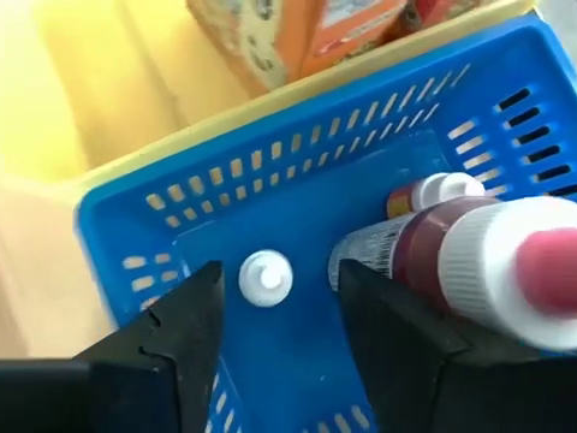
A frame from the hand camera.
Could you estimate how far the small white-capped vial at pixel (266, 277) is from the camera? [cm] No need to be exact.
12
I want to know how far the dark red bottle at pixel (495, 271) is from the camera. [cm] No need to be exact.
7
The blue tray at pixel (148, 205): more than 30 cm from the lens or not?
No.
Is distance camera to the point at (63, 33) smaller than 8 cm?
No.
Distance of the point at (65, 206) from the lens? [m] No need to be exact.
0.16
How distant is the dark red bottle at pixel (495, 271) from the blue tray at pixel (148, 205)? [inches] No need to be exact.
4
